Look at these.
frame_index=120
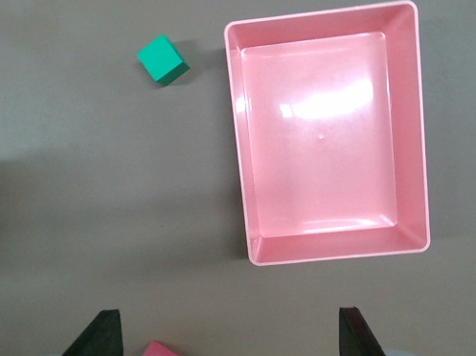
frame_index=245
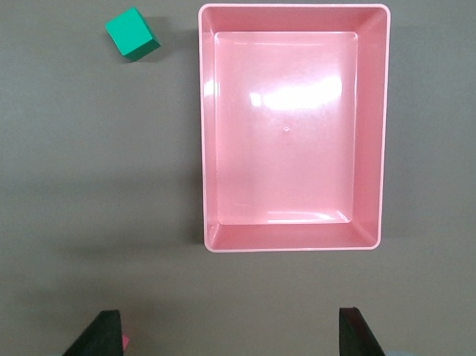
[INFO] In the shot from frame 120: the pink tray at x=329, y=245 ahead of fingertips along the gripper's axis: 361 millimetres
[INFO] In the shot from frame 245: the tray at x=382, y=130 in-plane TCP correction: right 181 millimetres, up 86 millimetres
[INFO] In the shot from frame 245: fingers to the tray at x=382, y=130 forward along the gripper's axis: 331 millimetres
